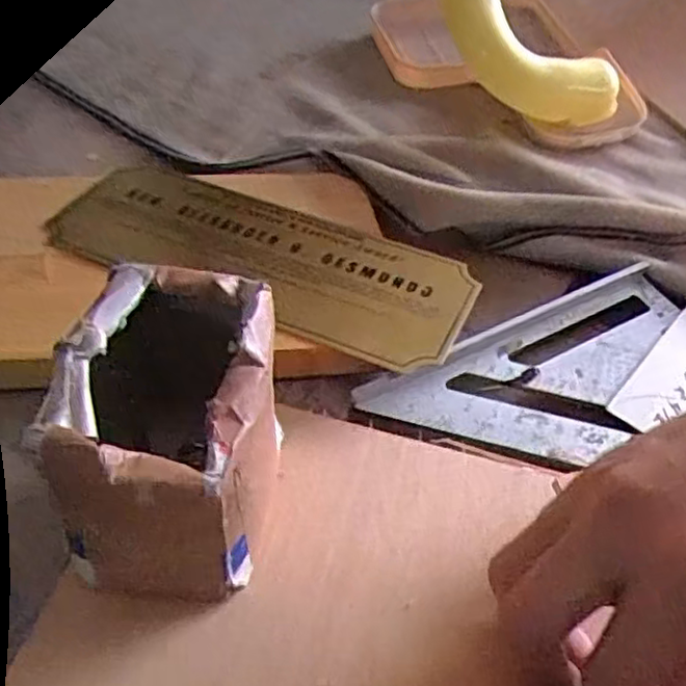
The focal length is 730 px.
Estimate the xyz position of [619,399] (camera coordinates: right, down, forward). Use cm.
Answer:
(13.0, 2.7, 34.3)

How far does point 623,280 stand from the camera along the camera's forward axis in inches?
15.12

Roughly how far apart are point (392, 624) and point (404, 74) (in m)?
0.431

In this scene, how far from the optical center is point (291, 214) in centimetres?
40.7

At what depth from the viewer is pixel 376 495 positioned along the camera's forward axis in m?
0.304

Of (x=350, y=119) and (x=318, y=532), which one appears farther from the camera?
(x=350, y=119)

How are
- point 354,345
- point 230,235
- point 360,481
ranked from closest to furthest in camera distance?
point 360,481 → point 354,345 → point 230,235

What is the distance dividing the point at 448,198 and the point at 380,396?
0.130 m

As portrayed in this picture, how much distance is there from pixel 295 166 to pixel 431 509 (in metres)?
0.237

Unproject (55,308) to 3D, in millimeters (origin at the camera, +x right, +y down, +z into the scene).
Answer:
(-146, -18, 371)

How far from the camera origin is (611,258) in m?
0.406

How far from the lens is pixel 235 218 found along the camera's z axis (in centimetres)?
40.4

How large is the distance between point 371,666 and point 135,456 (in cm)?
11.6

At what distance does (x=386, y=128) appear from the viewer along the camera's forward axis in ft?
1.630

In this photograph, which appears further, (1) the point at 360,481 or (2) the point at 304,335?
(2) the point at 304,335

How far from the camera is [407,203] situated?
1.353ft

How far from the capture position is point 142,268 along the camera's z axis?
0.260 m

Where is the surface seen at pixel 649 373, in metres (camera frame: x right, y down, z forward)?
(0.148, 0.015, 0.353)

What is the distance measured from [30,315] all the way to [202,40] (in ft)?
1.035

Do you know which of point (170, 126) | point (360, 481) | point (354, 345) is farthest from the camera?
point (170, 126)

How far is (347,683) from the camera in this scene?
0.827 feet

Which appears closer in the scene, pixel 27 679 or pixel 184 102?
pixel 27 679

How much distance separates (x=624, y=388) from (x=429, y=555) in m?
0.132
